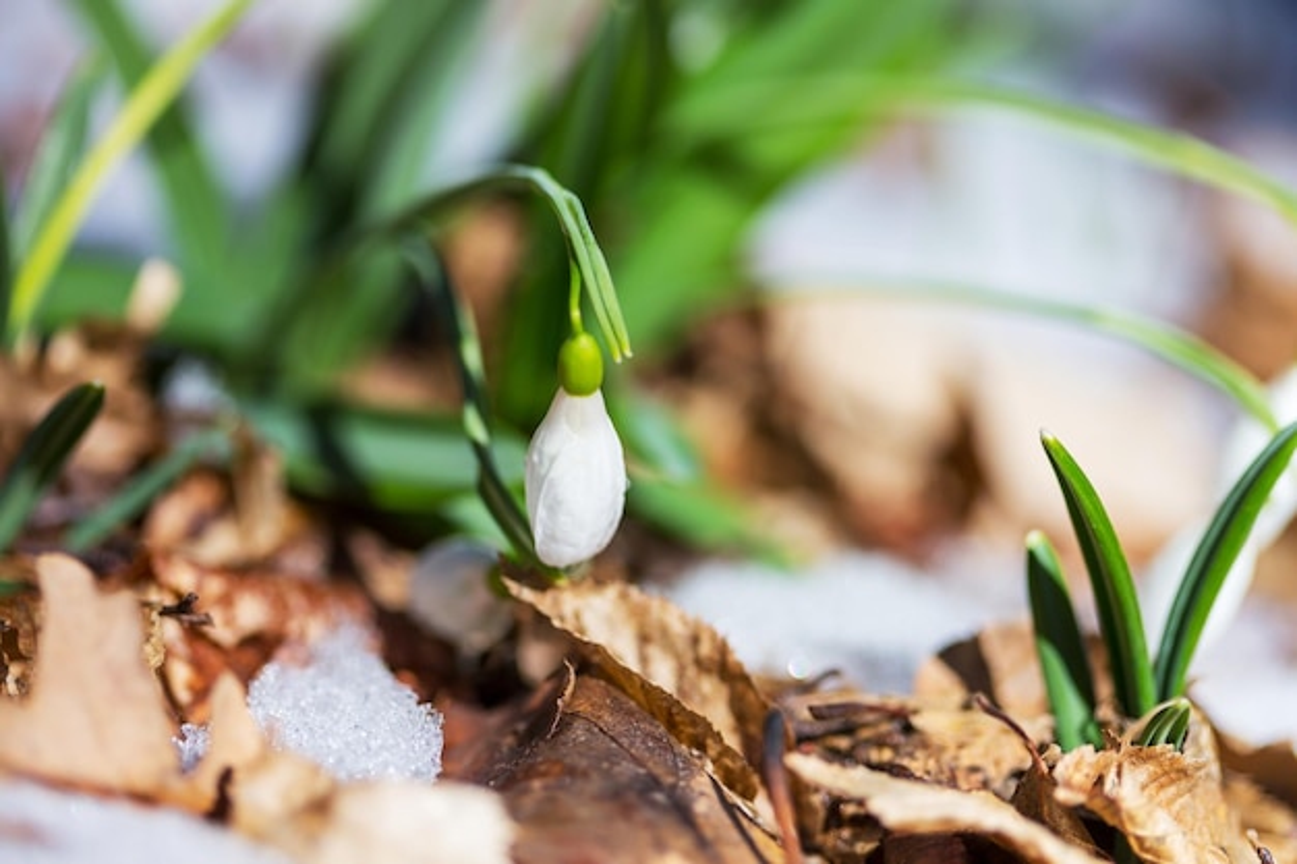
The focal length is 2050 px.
**Question:** The green leaf blade at (1107,583) is less than 40 centimetres from camera, true? (Y/N)
**Answer:** Y

**Question:** Distance of the narrow green leaf at (471,398) relative to the green leaf blade at (1107,583)? Roughly is fine. Don't use digits.
**Answer:** Ten centimetres

**Question:** Need depth of the cluster of green leaves at (1123,603) from the camera. Roughly is fine. Don't use digits.
**Answer:** Twenty-eight centimetres

**Question:** If I'm looking through this camera, how far away is the green grass blade at (1099,322)? Roughly is fine. Don't use digits.
**Answer:** Thirty-four centimetres

**Question:** Which sits in front relative to the camera, the spot at pixel (181,336) or the spot at pixel (231,626)?
**Answer:** The spot at pixel (231,626)

**Question:** Along the viewing direction, how far away is the narrow green leaf at (471,398)? Roughly is fine. Don't use digits.
**Answer:** Thirty centimetres

**Question:** How far do you reckon the spot at pixel (342,637) is from the brown leaf fragment at (666,670)? Roughly is fine. Don't use digits.
**Answer:** Six centimetres

